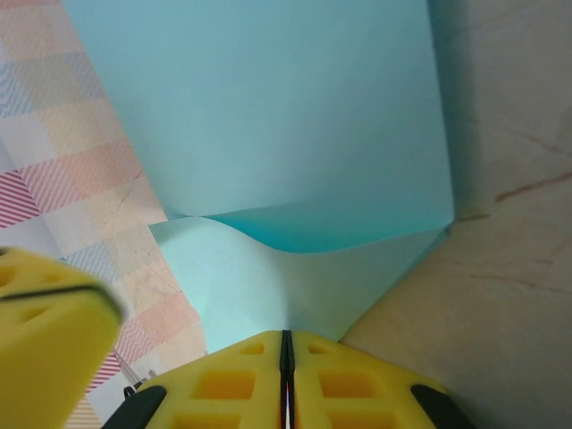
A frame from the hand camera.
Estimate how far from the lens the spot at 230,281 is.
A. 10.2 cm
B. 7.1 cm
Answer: A. 10.2 cm
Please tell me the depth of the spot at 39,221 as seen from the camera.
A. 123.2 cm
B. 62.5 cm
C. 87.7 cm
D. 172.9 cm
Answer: B. 62.5 cm
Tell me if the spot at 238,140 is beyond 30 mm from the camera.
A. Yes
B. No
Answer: A. Yes
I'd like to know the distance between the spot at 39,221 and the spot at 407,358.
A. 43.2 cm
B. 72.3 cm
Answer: B. 72.3 cm
